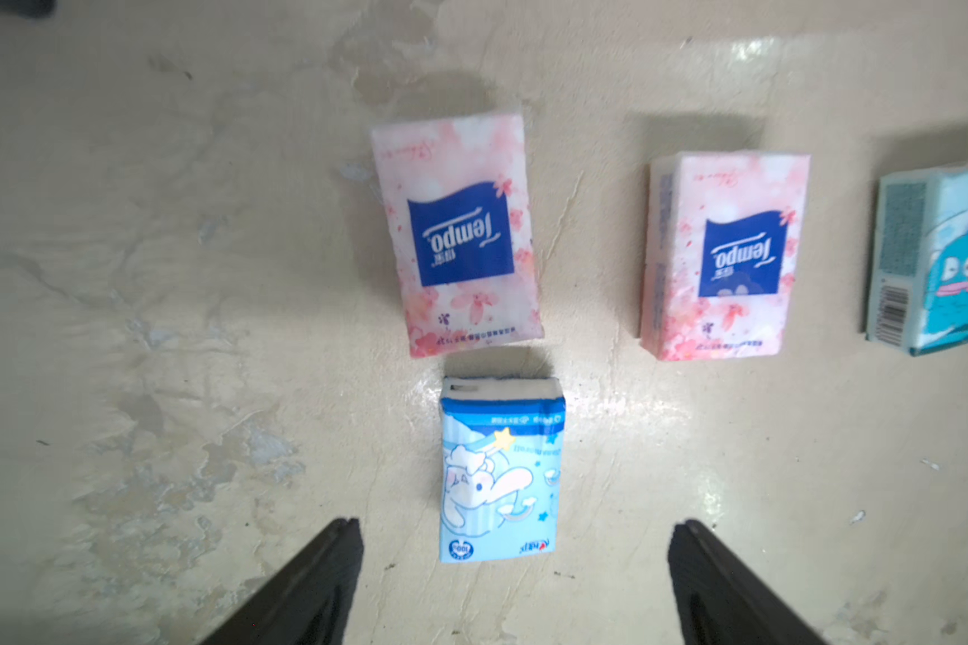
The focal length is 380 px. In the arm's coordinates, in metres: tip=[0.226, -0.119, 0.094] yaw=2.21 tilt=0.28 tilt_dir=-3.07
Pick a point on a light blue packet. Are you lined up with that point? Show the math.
Light blue packet: pixel (500, 469)
Spot straight below the gripper: (499, 430)
Error right in the image ≈ 0.000 m
Error up in the image ≈ -0.016 m
Image right, in the arm's axes = (cos(yaw), sin(yaw)) = (cos(2.21), sin(2.21)) = (-0.597, 0.803)
Image up, in the arm's axes = (-sin(yaw), cos(yaw)) = (-0.803, -0.597)
Move = error right × image right + error up × image up = 0.000 × (-0.597, 0.803) + (-0.016) × (-0.803, -0.597) = (0.013, 0.010) m
Goal = tip + move = (0.226, -0.119) + (0.013, 0.010) = (0.239, -0.109) m
Length of the move = √(0.013² + 0.010²) = 0.016 m
Lined up (within 0.02 m)? 0.016 < 0.02, so yes
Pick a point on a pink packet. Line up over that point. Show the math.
Pink packet: pixel (461, 232)
Spot straight below the gripper: (499, 430)
Error right in the image ≈ -0.012 m
Error up in the image ≈ 0.070 m
Image right, in the arm's axes = (cos(yaw), sin(yaw)) = (cos(2.21), sin(2.21)) = (-0.597, 0.803)
Image up, in the arm's axes = (-sin(yaw), cos(yaw)) = (-0.803, -0.597)
Move = error right × image right + error up × image up = -0.012 × (-0.597, 0.803) + 0.070 × (-0.803, -0.597) = (-0.049, -0.051) m
Goal = tip + move = (0.226, -0.119) + (-0.049, -0.051) = (0.177, -0.170) m
Length of the move = √((-0.049)² + (-0.051)²) = 0.071 m
Already lined up (within 0.02 m)? 0.071 ≥ 0.02, so no
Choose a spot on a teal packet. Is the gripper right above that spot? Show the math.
Teal packet: pixel (957, 250)
Spot straight below the gripper: (499, 430)
Error right in the image ≈ 0.183 m
Error up in the image ≈ 0.062 m
Image right, in the arm's axes = (cos(yaw), sin(yaw)) = (cos(2.21), sin(2.21)) = (-0.597, 0.803)
Image up, in the arm's axes = (-sin(yaw), cos(yaw)) = (-0.803, -0.597)
Move = error right × image right + error up × image up = 0.183 × (-0.597, 0.803) + 0.062 × (-0.803, -0.597) = (-0.159, 0.110) m
Goal = tip + move = (0.226, -0.119) + (-0.159, 0.110) = (0.067, -0.009) m
Length of the move = √((-0.159)² + 0.110²) = 0.193 m
Lined up (within 0.02 m)? 0.193 ≥ 0.02, so no
